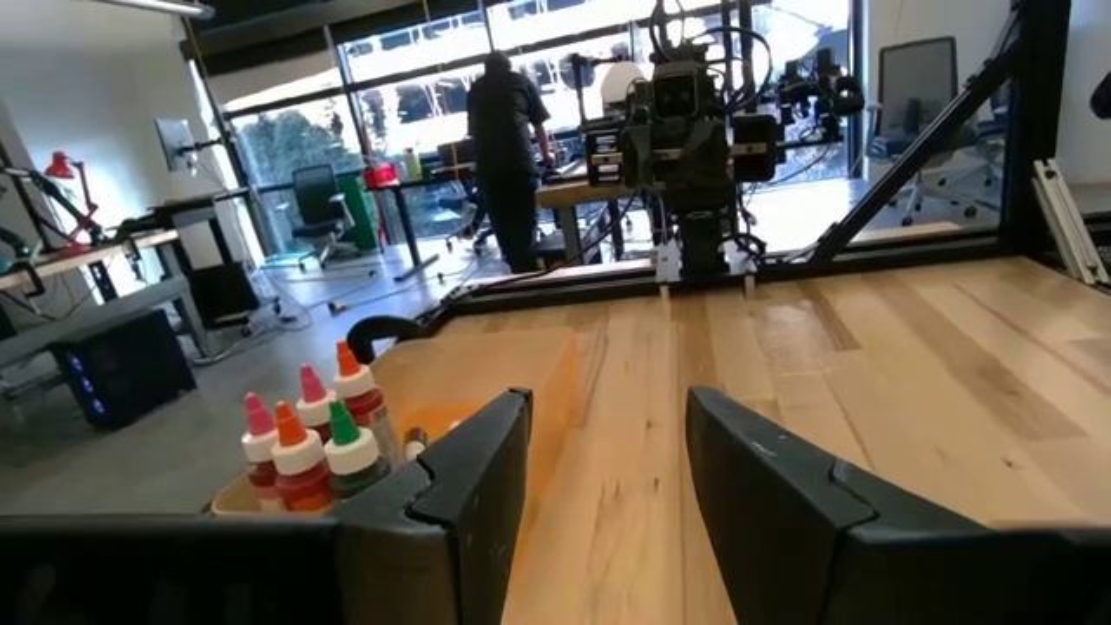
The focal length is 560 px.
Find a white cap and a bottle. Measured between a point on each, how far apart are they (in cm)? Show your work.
White cap: at (353, 457), depth ≈ 30.6 cm
Bottle: at (302, 485), depth ≈ 30.8 cm
Gap across the image ≈ 3.3 cm
Depth gap = 30.8 - 30.6 = 0.2 cm
Total distance = sqrt(gap across the image^2 + depth gap^2) = sqrt(3.3^2 + 0.2^2) = 3.3 cm
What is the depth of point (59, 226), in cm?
306.2
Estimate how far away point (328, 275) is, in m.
5.028
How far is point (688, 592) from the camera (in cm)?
29.5
